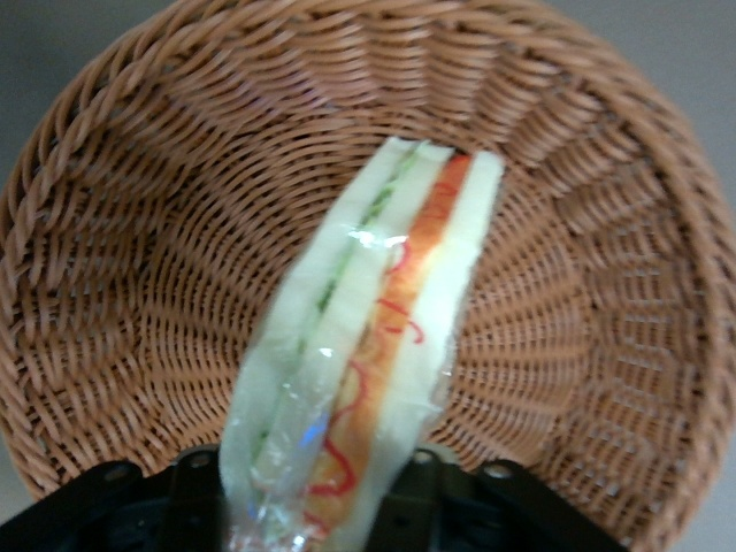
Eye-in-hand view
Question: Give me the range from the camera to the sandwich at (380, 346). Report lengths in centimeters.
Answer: About 13.4cm from the camera.

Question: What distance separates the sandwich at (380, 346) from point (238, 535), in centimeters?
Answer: It's about 6.2cm.

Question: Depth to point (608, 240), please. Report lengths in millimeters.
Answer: About 186mm from the camera.

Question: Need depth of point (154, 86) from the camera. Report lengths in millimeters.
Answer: Point (154, 86) sits about 158mm away.

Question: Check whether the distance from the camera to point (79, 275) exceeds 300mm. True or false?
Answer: False

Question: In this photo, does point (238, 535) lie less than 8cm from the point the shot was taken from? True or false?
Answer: False

